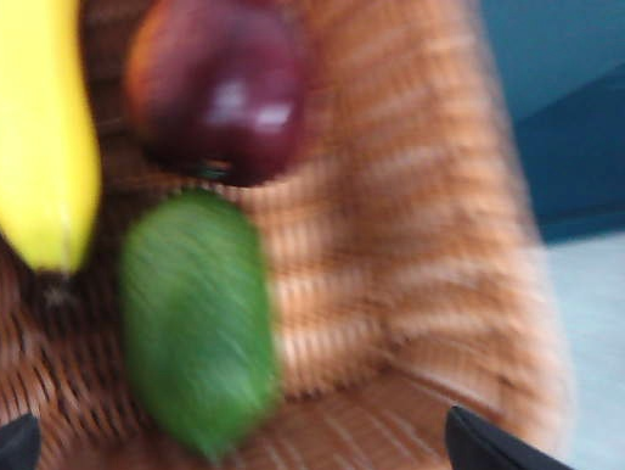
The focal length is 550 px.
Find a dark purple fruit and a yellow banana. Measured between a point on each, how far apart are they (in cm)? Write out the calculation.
Dark purple fruit: pixel (218, 85), depth ≈ 16.4 cm
Yellow banana: pixel (29, 123), depth ≈ 17.2 cm
Difference in the image plane ≈ 5.9 cm
Depth difference = 17.2 − 16.4 = 0.8 cm
Total distance = √(difference in the image plane² + depth difference²) = √(5.9² + 0.8²) = 6.0 cm
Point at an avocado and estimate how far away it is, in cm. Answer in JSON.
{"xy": [198, 322], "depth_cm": 16.2}
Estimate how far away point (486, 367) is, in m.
0.180
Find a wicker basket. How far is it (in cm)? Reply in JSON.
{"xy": [394, 245], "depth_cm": 20.5}
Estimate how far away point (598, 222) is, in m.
0.240
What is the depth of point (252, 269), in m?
0.169
